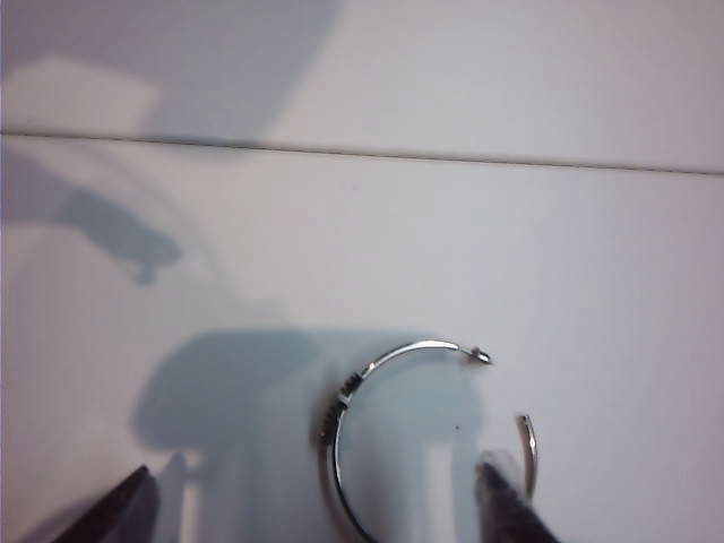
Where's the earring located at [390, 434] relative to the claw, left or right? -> That's right.
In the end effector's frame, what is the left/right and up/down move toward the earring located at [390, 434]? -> Shift 14 millimetres to the right and 21 millimetres down.
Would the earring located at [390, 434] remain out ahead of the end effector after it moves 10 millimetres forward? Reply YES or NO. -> YES
